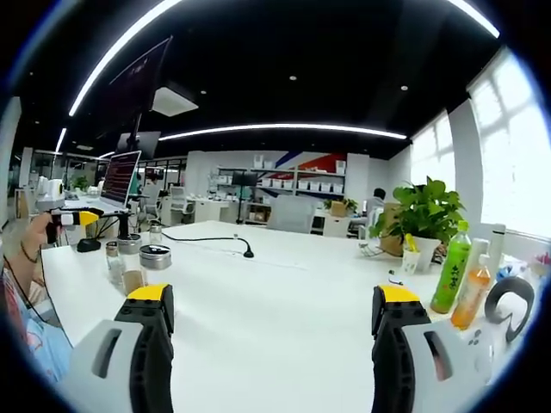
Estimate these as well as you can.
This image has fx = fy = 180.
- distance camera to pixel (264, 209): 5.59 m
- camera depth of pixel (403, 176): 3.65 m
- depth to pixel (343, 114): 3.09 m
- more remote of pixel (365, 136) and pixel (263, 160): Pixel (263, 160)
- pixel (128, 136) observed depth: 1.42 m
